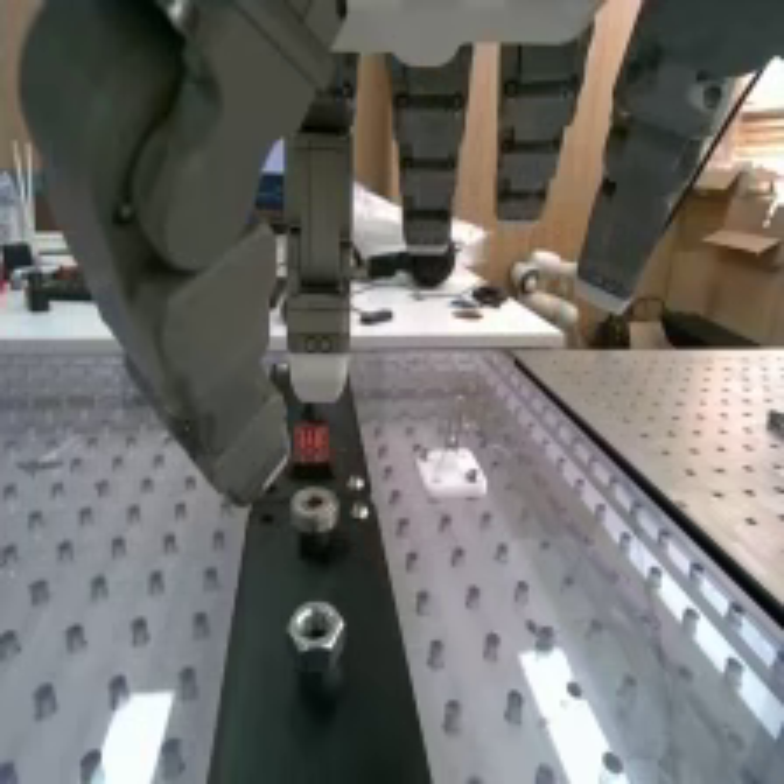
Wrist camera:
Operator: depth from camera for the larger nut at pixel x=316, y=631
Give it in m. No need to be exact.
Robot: 0.18 m
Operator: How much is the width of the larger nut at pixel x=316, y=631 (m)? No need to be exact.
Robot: 0.02 m
